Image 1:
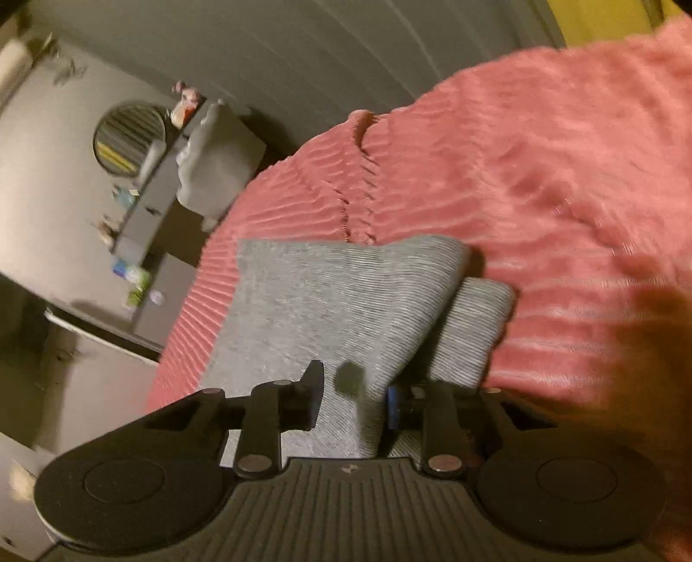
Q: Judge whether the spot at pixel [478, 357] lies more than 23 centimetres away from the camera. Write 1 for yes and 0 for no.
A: 0
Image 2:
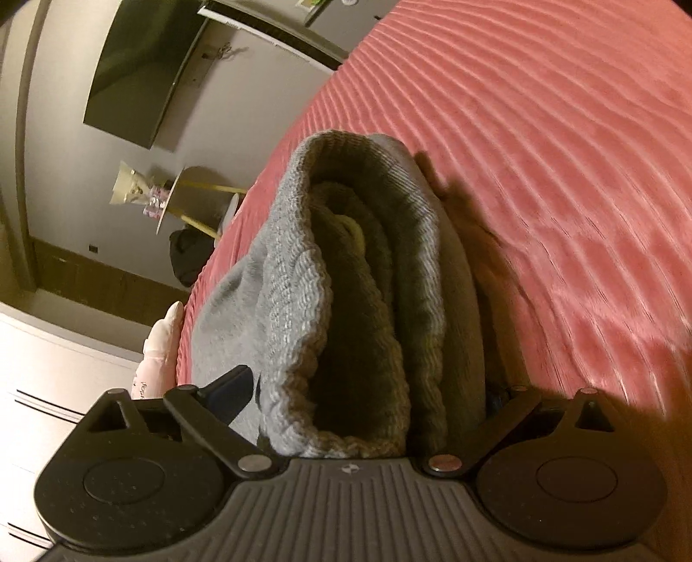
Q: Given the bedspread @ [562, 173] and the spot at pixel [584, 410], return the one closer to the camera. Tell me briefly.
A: The spot at pixel [584, 410] is nearer.
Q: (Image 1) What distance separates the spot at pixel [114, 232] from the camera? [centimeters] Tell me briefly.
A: Estimated at 140.9 centimetres.
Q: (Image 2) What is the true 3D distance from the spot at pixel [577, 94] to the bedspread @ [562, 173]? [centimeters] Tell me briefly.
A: Roughly 5.2 centimetres.
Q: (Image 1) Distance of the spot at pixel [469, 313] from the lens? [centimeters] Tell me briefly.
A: About 13.4 centimetres.
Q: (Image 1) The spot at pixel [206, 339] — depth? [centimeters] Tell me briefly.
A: It's roughly 41.5 centimetres from the lens.
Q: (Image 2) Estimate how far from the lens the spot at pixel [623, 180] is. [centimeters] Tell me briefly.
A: Maybe 9.3 centimetres.
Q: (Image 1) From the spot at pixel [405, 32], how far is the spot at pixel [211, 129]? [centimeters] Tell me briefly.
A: Just about 82.9 centimetres.
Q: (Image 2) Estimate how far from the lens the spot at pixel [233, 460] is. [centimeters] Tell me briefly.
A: 5.8 centimetres.
